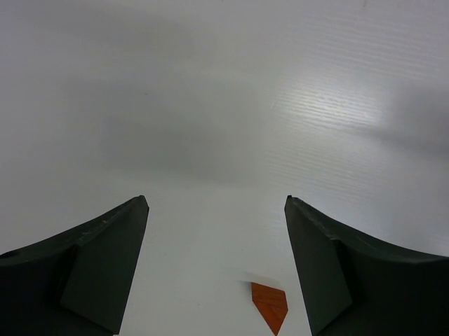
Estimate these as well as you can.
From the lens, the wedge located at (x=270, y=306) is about 29.8 cm away.
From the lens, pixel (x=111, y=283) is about 10.4 cm away.
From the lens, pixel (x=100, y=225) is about 10.0 cm away.
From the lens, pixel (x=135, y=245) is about 13.2 cm away.
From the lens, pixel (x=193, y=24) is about 24.5 cm away.
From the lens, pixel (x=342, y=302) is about 7.7 cm away.
